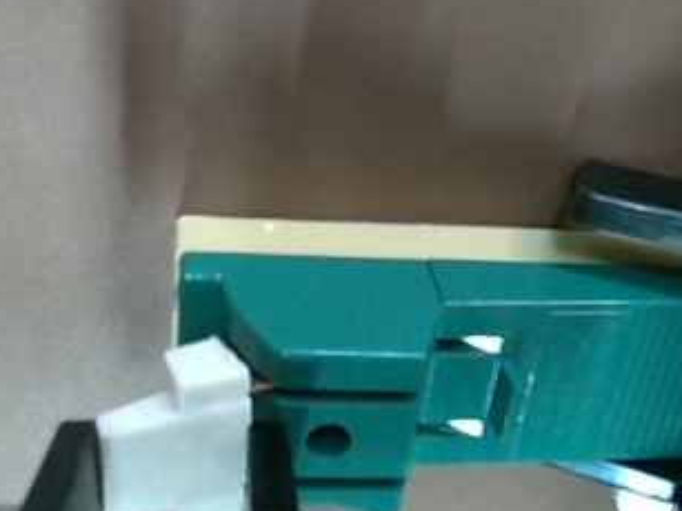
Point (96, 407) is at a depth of 207 millimetres.
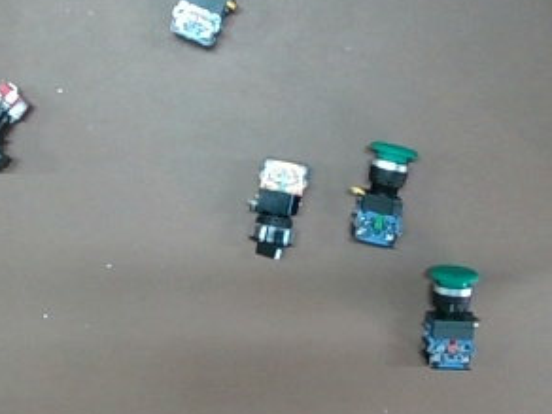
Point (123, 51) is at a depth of 571 millimetres.
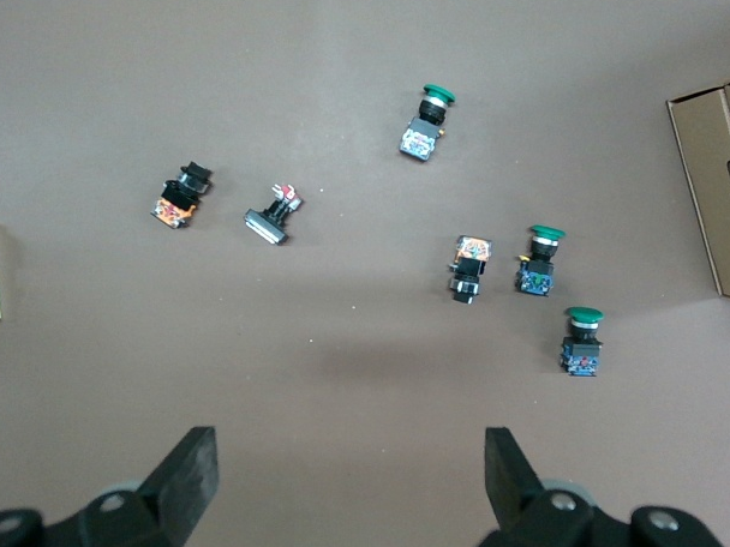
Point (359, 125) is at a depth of 534 millimetres.
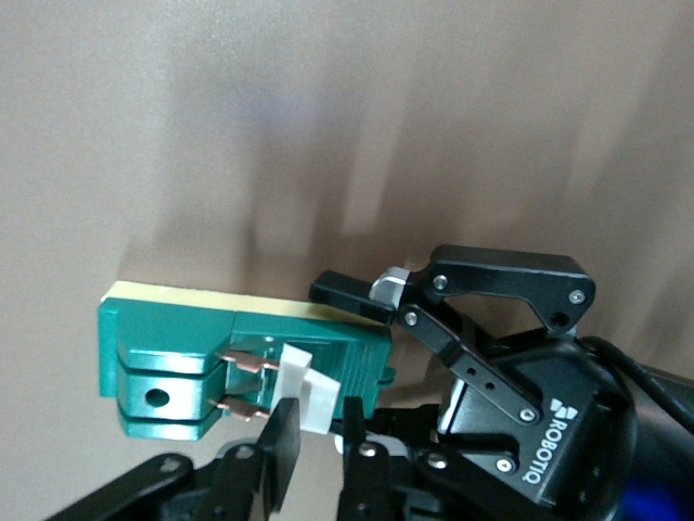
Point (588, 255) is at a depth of 208 millimetres.
